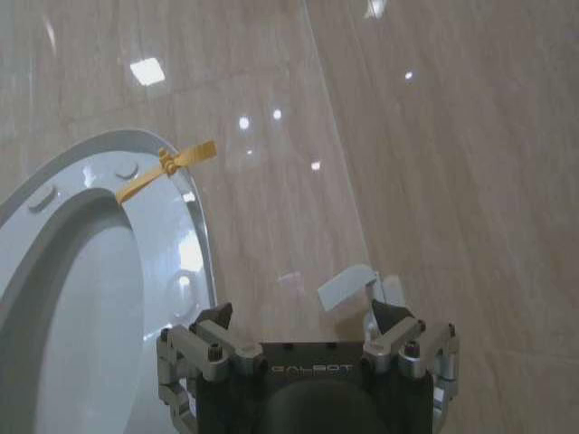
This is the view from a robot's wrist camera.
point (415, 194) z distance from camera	431 mm.
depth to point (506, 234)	281 mm.
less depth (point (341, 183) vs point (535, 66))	Point (535, 66).
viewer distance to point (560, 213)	227 mm.
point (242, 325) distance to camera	636 mm.
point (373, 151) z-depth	556 mm.
